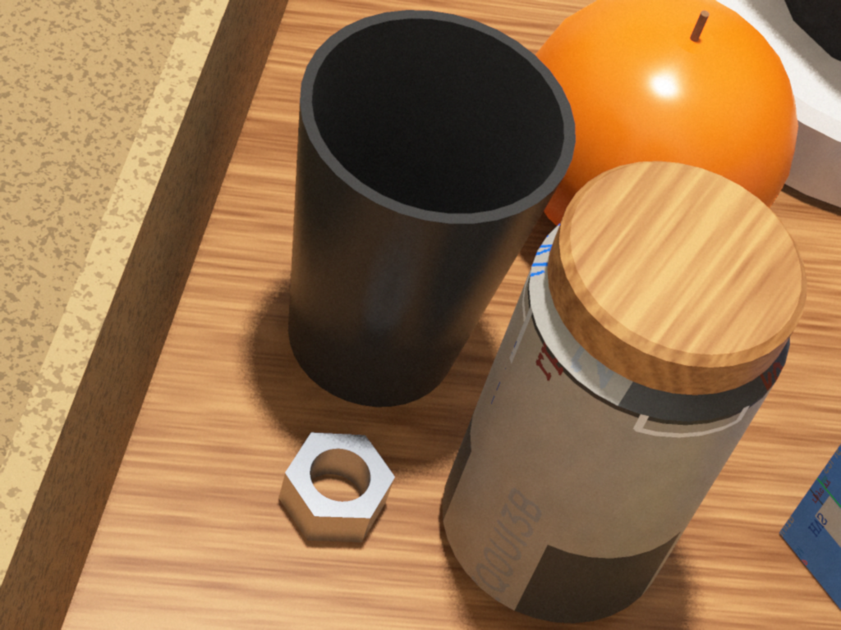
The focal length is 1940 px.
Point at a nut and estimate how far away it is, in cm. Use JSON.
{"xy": [343, 463], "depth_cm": 52.7}
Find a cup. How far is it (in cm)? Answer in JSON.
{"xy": [424, 149], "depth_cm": 53.5}
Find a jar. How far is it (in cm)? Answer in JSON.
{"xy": [621, 388], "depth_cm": 43.1}
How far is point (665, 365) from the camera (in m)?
0.419
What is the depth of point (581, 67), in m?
0.548
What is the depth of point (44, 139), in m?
0.577
